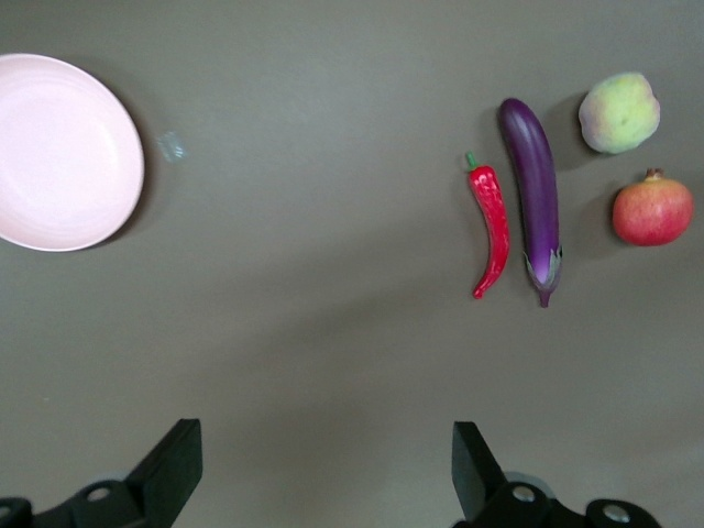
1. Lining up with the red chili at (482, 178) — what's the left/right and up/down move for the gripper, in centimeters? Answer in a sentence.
Translate 15.3 centimetres right and 13.6 centimetres up.
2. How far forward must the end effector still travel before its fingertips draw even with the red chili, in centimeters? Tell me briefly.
Approx. 32.9 centimetres.
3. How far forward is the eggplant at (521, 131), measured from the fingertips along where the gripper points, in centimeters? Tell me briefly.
About 31.3 centimetres, forward only.
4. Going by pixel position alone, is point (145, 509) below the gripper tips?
Yes.
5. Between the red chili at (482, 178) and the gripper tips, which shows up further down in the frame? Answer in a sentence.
The gripper tips are further down in the frame.
